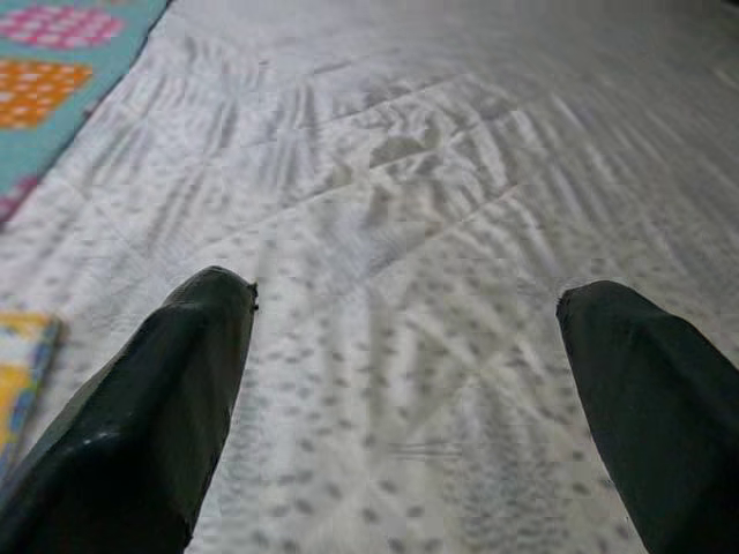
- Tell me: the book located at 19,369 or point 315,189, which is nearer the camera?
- The book located at 19,369.
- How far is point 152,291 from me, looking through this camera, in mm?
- 302 mm.
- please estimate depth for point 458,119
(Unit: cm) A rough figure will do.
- 53 cm.
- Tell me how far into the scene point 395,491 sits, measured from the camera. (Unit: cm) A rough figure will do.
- 23 cm.
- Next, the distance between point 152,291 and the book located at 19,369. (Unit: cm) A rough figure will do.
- 8 cm.
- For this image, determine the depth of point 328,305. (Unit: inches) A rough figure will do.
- 12 in.
